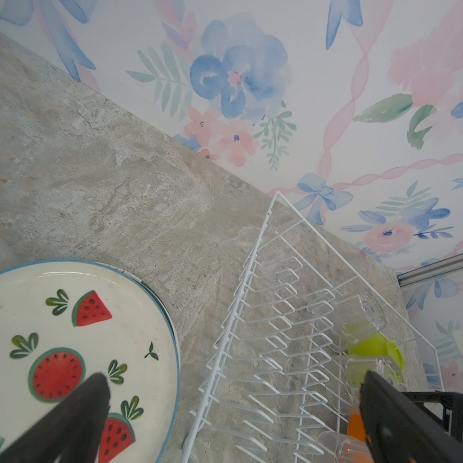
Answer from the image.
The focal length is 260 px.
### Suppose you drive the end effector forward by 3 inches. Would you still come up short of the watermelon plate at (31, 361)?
yep

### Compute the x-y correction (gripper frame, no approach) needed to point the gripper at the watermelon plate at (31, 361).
Aligning the claw with the watermelon plate at (31, 361) in the gripper's frame takes 6.7 inches left and 3.8 inches down.

